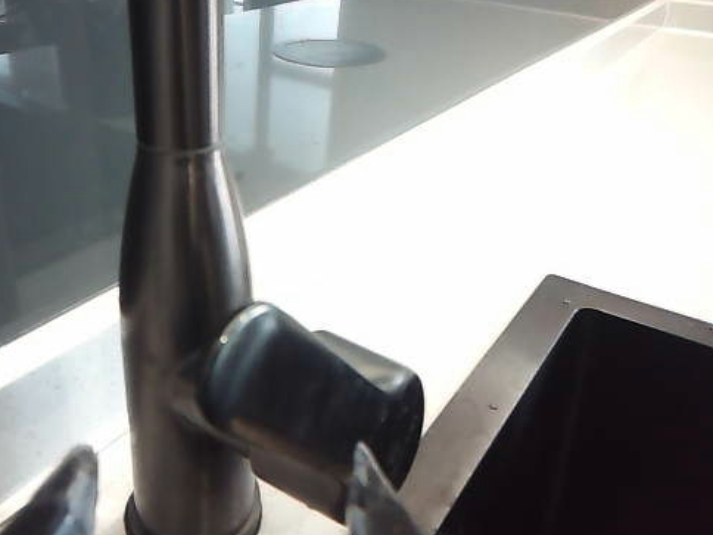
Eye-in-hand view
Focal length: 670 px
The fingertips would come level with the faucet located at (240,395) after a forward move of 2.1 in.
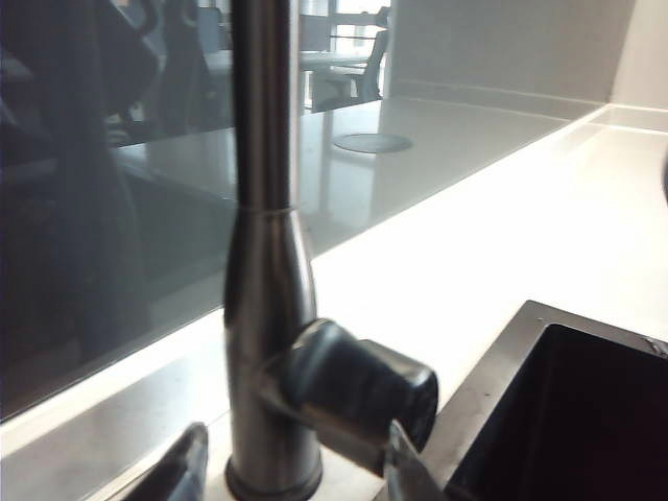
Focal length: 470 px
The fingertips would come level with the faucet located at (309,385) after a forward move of 2.6 in.
